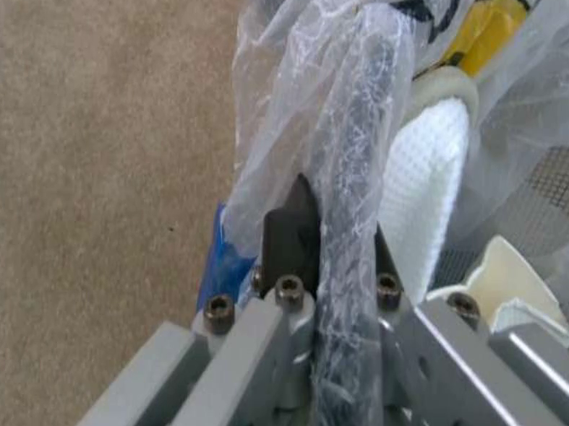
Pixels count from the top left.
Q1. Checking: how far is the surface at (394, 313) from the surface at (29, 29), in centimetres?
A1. 57.4 centimetres

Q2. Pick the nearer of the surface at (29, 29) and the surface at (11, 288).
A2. The surface at (11, 288)

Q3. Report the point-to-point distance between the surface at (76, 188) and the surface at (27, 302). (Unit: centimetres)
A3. 10.5 centimetres

